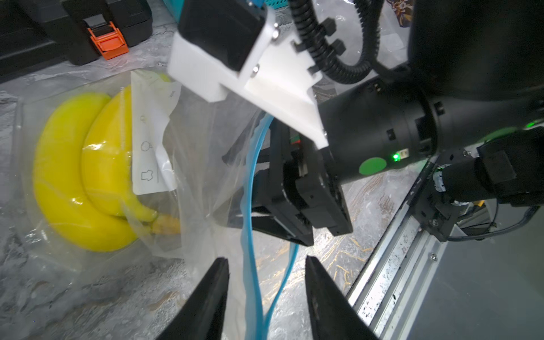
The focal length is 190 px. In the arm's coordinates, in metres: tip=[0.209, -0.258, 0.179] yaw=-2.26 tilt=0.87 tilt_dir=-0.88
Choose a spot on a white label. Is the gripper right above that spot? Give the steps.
White label: at (148, 171)
Spot straight below the gripper: (240, 252)
Offset right in the image ≈ -0.100 m
Offset up in the image ≈ 0.071 m
Image right, in the arm's axes = (cos(yaw), sin(yaw)) = (cos(-2.26), sin(-2.26)) = (-0.636, -0.772)
Image up, in the arm's axes = (-sin(yaw), cos(yaw)) = (0.772, -0.636)
Move = offset right × image right + offset up × image up = -0.100 × (-0.636, -0.772) + 0.071 × (0.772, -0.636) = (0.118, 0.032) m
Target = tip + move = (0.209, -0.258) + (0.118, 0.032) = (0.327, -0.226) m
Distance to move = √(0.118² + 0.032²) = 0.122 m
Lined up (within 0.02 m)? 0.122 ≥ 0.02, so no
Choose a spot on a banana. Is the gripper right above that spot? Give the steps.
Banana: at (95, 230)
Spot straight below the gripper: (240, 252)
Offset right in the image ≈ -0.139 m
Offset up in the image ≈ 0.020 m
Image right, in the arm's axes = (cos(yaw), sin(yaw)) = (cos(-2.26), sin(-2.26)) = (-0.636, -0.772)
Image up, in the arm's axes = (-sin(yaw), cos(yaw)) = (0.772, -0.636)
Move = offset right × image right + offset up × image up = -0.139 × (-0.636, -0.772) + 0.020 × (0.772, -0.636) = (0.104, 0.095) m
Target = tip + move = (0.209, -0.258) + (0.104, 0.095) = (0.313, -0.163) m
Distance to move = √(0.104² + 0.095²) = 0.141 m
Lined up (within 0.02 m)? 0.141 ≥ 0.02, so no
